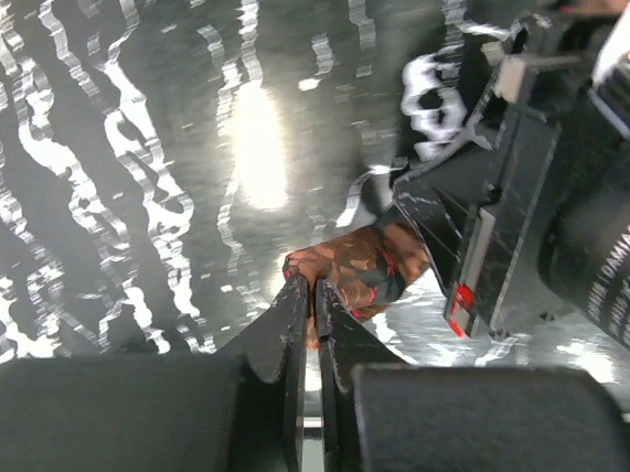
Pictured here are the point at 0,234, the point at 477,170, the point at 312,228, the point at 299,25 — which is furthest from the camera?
the point at 0,234

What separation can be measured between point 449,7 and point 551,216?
0.439ft

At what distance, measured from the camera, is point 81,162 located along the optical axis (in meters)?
0.253

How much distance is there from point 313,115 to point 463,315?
132mm

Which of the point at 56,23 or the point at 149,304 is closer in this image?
the point at 56,23

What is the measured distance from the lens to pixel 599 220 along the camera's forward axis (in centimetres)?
10.3

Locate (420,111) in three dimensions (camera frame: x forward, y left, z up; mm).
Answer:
(218, -54, 63)

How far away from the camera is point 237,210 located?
0.825ft

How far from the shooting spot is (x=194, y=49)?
0.220m

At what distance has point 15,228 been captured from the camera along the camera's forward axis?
0.277 meters

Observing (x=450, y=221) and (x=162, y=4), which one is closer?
(x=450, y=221)

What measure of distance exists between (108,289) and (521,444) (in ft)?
0.973

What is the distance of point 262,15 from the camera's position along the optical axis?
210 millimetres

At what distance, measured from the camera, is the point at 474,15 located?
198mm

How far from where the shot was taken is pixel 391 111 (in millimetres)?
219

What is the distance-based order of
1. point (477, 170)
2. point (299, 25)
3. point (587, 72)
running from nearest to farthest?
point (587, 72)
point (477, 170)
point (299, 25)

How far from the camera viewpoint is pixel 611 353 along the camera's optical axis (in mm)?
254

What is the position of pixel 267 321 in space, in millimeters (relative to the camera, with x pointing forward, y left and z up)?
(102, 11, -20)

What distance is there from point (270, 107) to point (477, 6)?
0.363 feet

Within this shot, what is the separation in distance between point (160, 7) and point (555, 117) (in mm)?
199

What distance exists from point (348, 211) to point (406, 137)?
51mm

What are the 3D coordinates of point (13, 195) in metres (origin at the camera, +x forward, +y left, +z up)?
(0.267, 0.188, 0.025)

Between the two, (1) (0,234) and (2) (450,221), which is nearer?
(2) (450,221)
